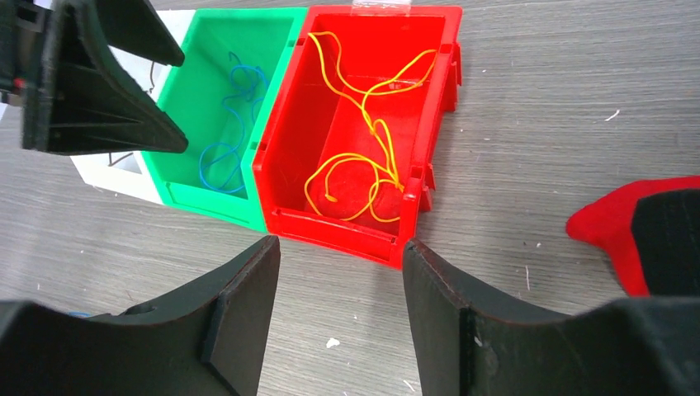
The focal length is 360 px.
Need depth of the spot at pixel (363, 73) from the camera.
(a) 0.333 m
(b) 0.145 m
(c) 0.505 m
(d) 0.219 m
(a)
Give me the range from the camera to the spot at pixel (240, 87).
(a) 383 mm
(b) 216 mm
(a)
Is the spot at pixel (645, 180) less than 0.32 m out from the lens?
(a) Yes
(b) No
(a)
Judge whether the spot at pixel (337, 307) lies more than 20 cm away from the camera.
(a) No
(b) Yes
(b)
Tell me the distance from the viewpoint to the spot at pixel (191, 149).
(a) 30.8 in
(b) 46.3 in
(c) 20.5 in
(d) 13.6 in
(d)
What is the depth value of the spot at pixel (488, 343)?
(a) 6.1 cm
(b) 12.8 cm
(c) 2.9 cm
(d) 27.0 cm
(a)
